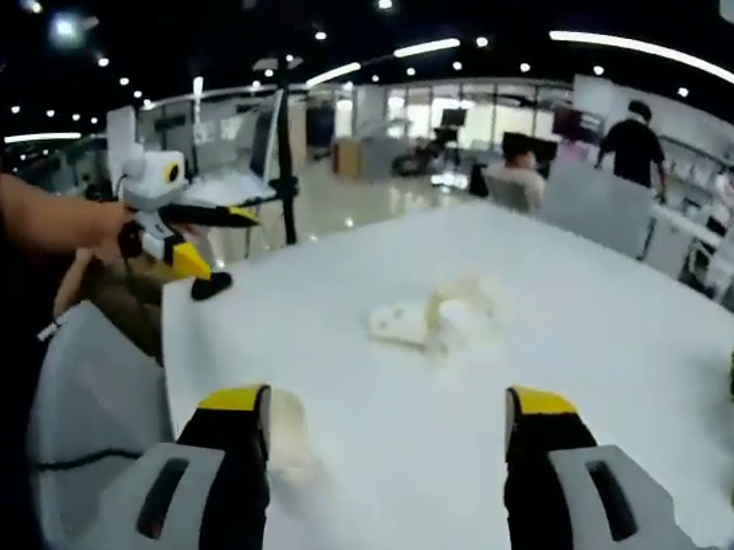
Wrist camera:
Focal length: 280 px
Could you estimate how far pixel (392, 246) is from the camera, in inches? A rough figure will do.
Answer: 29
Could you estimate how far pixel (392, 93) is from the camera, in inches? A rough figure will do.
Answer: 195
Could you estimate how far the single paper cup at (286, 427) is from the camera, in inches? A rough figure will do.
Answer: 8
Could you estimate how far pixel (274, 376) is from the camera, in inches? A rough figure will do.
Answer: 14
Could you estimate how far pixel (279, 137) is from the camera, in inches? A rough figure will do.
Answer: 28
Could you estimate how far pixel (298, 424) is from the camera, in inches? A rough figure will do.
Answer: 8
